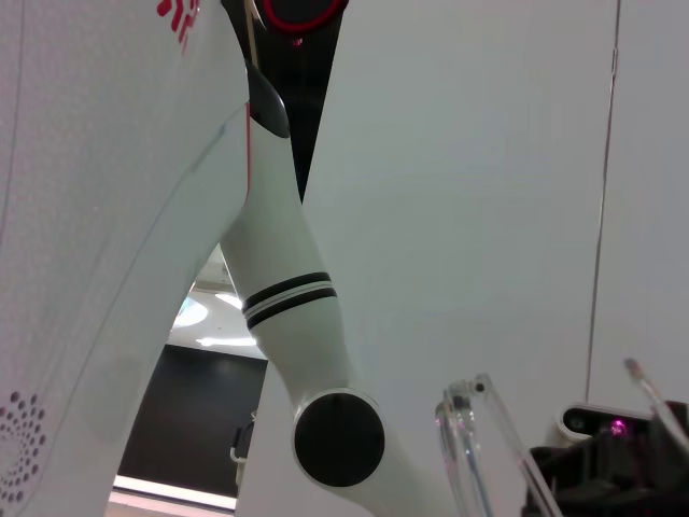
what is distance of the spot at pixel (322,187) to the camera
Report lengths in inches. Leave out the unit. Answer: 33.0
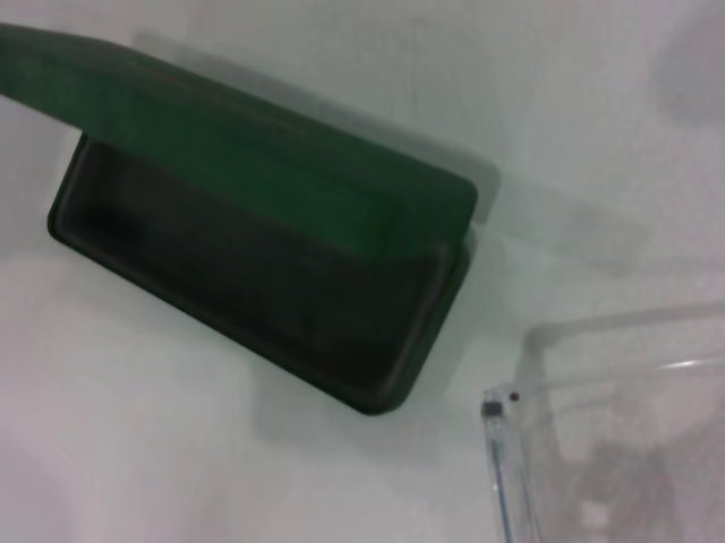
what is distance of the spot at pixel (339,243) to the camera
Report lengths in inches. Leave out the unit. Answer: 6.4
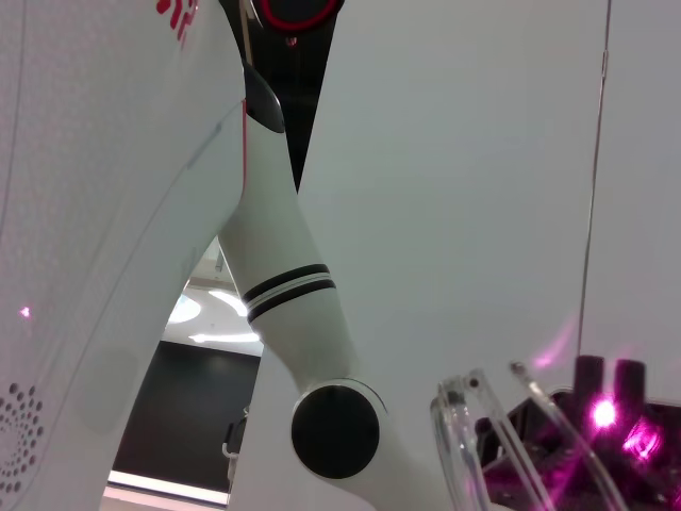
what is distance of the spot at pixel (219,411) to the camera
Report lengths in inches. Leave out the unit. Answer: 129.6
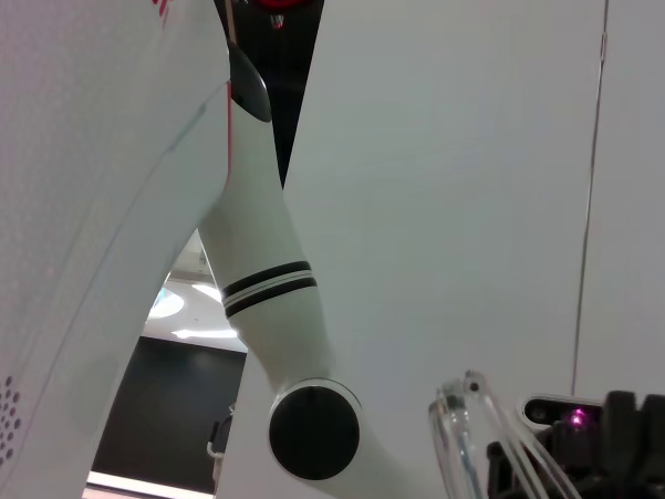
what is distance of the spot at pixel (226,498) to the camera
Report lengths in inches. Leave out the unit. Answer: 29.5
